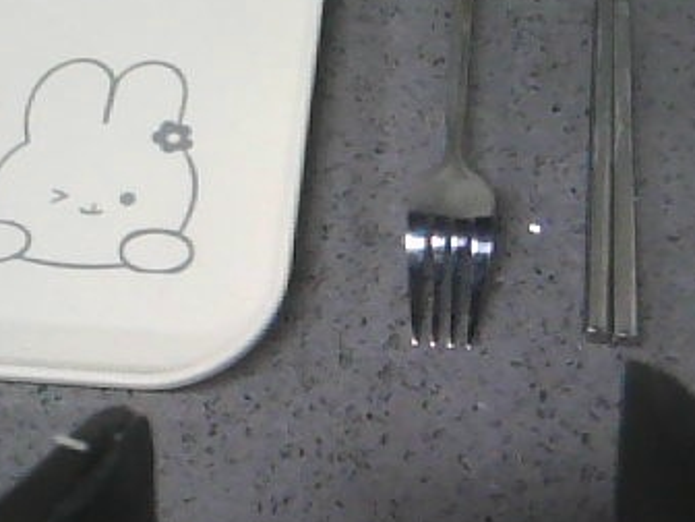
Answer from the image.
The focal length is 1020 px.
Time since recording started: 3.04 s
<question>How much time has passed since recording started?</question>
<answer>3.04 seconds</answer>
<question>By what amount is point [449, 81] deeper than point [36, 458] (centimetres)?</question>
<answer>4.1 centimetres</answer>
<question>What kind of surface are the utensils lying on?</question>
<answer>They are lying on a grey surface with dark speckles.</answer>
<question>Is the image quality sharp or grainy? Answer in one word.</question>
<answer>Grainy</answer>
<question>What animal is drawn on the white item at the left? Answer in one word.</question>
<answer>Rabbit</answer>
